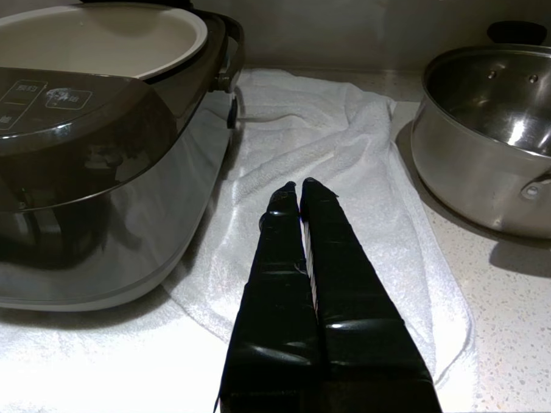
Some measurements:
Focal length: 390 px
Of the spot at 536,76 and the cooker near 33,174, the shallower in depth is the cooker near 33,174.
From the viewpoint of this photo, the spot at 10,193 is 20.8 cm away.
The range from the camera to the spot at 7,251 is 23.7 cm.
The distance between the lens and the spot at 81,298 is 27.4 cm.
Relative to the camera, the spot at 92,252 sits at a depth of 25.0 cm.
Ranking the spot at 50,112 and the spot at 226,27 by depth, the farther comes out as the spot at 226,27.
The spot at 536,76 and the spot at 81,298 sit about 54.0 cm from each other.
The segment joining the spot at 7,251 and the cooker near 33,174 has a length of 6.6 cm.
